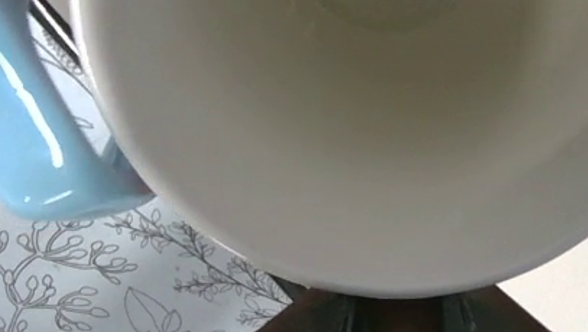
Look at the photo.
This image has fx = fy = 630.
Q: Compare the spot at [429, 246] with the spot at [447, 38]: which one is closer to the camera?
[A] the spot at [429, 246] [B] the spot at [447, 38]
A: A
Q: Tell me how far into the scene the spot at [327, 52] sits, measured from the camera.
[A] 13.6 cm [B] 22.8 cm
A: A
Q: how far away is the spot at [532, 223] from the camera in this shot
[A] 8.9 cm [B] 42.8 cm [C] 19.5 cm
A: A
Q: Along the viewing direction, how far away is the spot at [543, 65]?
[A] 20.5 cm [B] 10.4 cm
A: B
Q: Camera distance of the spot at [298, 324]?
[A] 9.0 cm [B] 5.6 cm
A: A
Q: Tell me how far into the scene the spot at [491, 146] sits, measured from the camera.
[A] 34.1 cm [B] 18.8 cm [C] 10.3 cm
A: C
